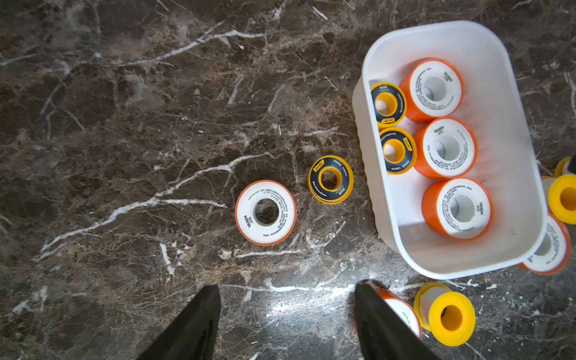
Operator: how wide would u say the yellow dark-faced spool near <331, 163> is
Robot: About 5.7 cm across.
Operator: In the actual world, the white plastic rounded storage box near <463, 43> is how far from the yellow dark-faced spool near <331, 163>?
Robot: 20.1 cm
